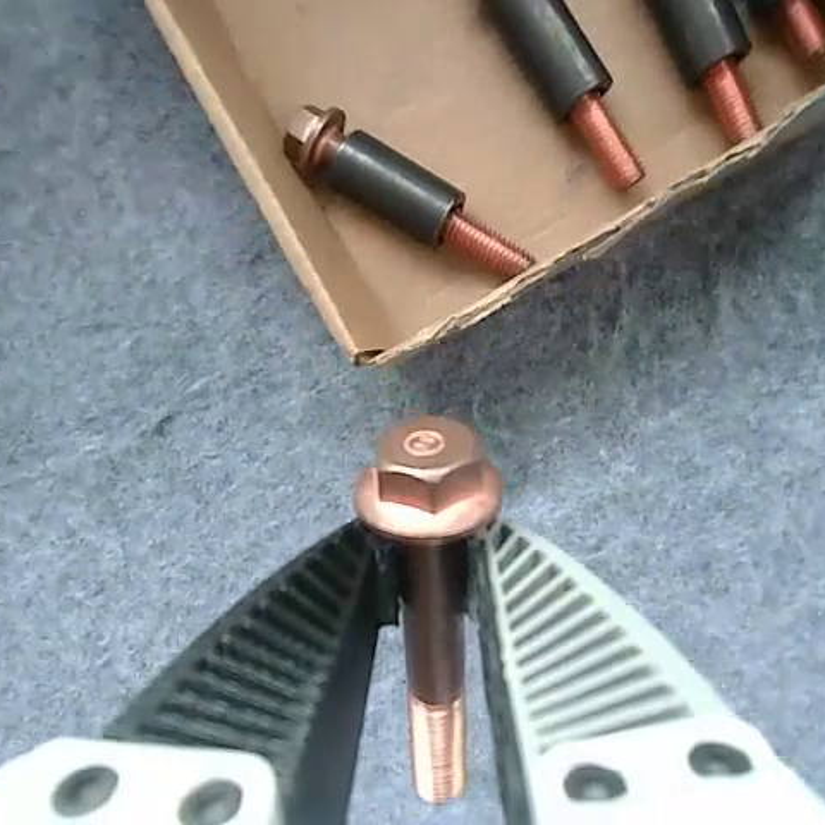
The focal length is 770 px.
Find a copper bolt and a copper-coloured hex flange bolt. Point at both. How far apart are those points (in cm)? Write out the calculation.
Copper bolt: pixel (590, 116), depth ≈ 20.2 cm
Copper-coloured hex flange bolt: pixel (356, 164), depth ≈ 20.6 cm
Offset in the image plane ≈ 6.2 cm
Depth offset = 20.6 - 20.2 = 0.4 cm
Straight-line distance = √(offset in the image plane² + depth offset²) = √(6.2² + 0.4²) = 6.2 cm
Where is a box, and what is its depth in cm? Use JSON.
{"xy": [421, 73], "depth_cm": 21.8}
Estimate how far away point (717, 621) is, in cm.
22.0
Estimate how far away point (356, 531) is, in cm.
12.3
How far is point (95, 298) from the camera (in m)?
0.238
